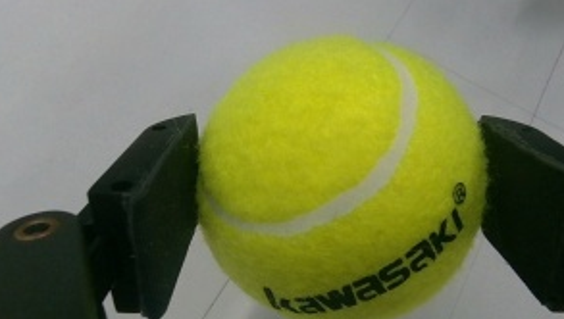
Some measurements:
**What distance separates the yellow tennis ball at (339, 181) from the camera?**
The depth of the yellow tennis ball at (339, 181) is 2.5in.

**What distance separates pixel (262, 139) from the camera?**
The depth of pixel (262, 139) is 2.7in.

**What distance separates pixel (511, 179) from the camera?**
The depth of pixel (511, 179) is 3.2in.

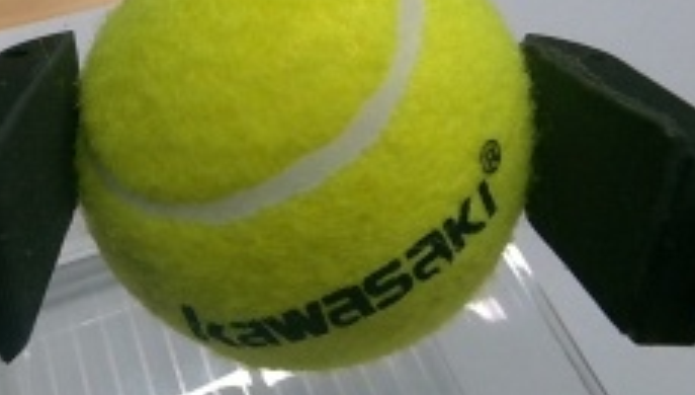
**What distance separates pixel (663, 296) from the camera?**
The depth of pixel (663, 296) is 3.2in.

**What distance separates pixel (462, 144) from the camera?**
The depth of pixel (462, 144) is 2.7in.

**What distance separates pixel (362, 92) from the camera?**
The depth of pixel (362, 92) is 2.5in.

